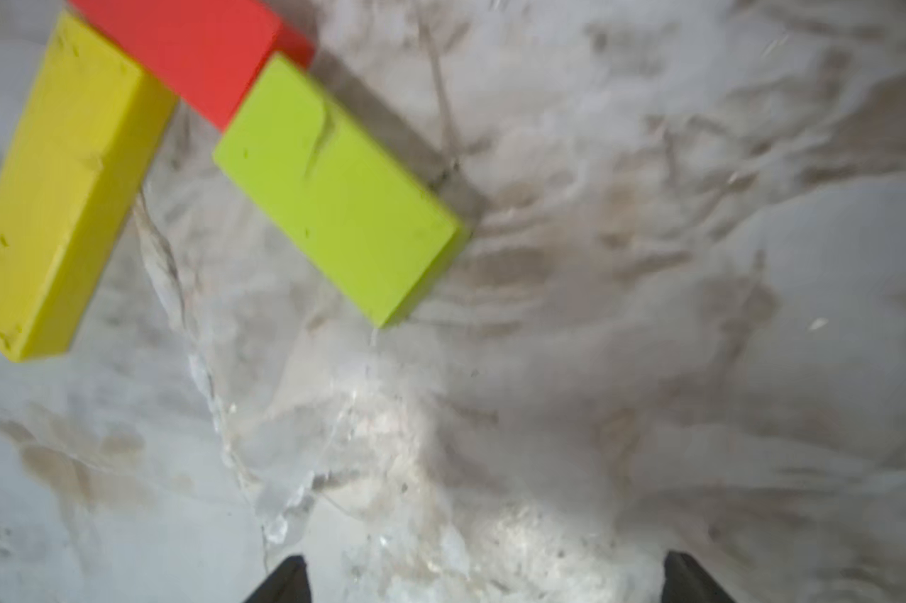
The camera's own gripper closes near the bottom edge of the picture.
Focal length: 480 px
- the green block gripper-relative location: 4 centimetres left / 6 centimetres up / 5 centimetres forward
